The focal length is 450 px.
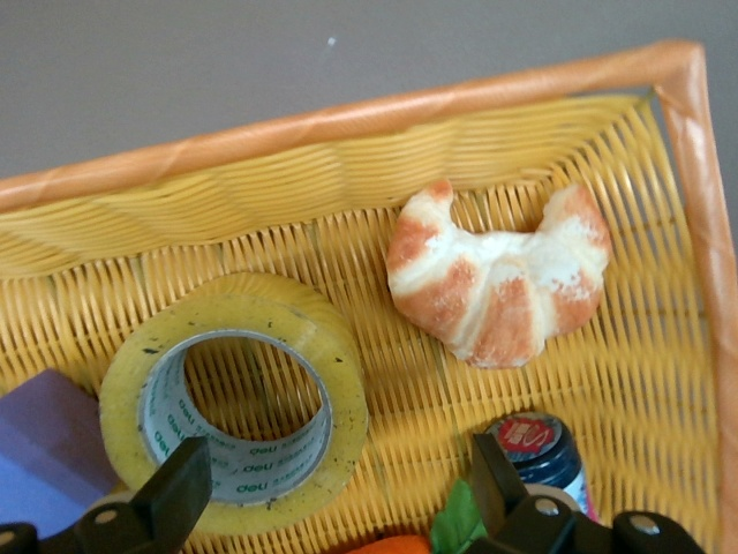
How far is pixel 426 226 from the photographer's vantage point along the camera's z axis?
187 mm

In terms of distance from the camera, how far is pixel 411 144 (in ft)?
0.550

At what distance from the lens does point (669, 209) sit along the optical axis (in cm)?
17.9

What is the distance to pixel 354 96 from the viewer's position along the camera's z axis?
217 millimetres

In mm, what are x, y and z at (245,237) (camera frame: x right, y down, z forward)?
(-63, -21, 223)

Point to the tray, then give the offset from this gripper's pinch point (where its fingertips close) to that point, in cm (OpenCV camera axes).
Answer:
(347,121), offset (0.3, -11.3, -1.2)

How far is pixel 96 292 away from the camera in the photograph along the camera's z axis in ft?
0.726

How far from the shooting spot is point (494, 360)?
196mm

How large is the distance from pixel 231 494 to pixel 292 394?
2.25 inches

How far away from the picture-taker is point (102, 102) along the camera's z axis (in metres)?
0.212

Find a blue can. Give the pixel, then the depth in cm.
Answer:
(536,451), 21.2 cm

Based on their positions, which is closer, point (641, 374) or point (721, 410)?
point (721, 410)

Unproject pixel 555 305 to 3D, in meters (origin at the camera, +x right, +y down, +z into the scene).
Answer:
(0.077, 0.011, 0.187)

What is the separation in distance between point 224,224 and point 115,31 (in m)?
0.106

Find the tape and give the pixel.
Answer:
(347, 394)

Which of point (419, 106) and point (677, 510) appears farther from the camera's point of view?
point (677, 510)

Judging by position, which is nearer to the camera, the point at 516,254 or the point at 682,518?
the point at 516,254

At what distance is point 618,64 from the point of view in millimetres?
155

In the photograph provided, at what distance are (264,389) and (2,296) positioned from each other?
135mm

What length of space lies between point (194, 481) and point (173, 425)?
87 millimetres
